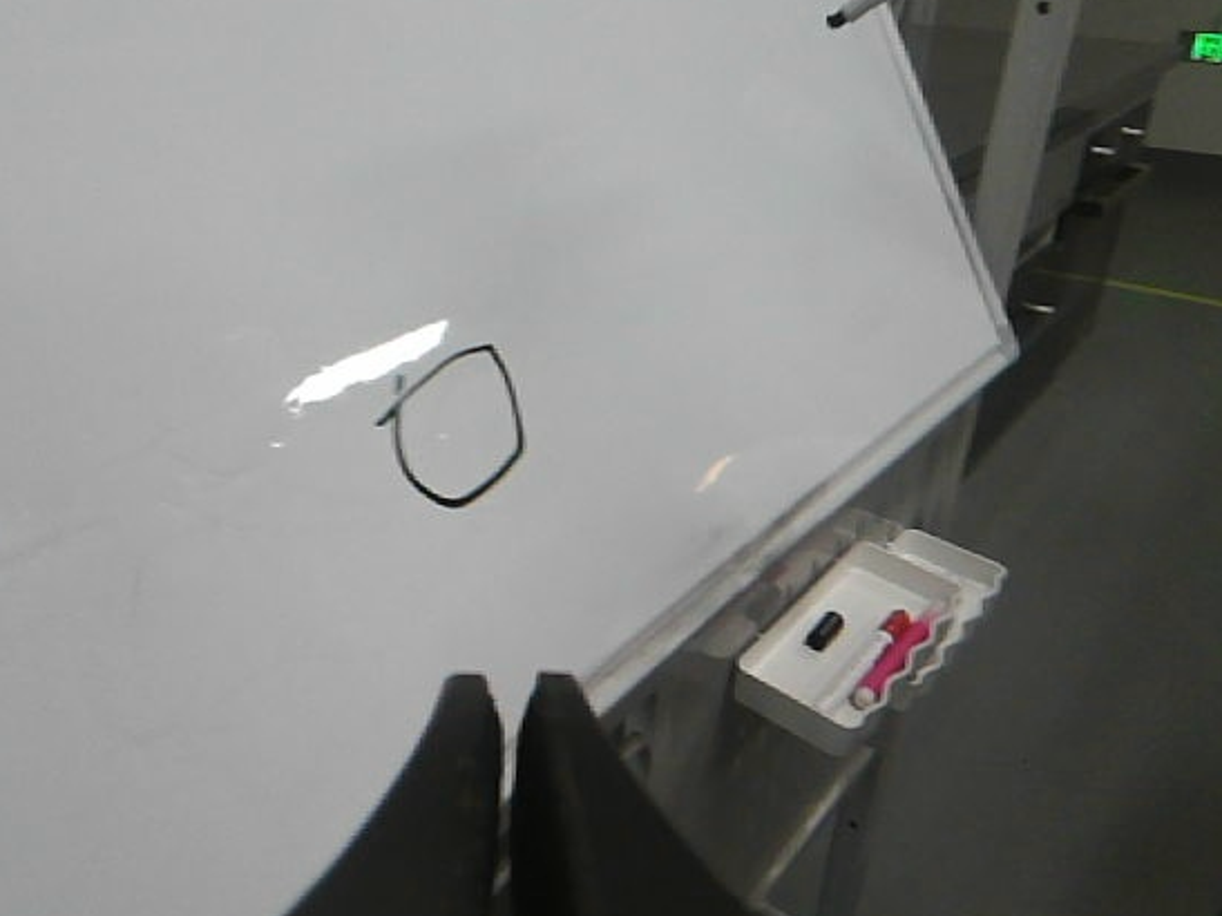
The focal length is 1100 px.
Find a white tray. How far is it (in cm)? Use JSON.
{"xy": [874, 635], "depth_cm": 77.3}
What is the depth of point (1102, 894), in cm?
143.4
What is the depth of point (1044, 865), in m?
1.48
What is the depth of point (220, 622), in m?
0.37
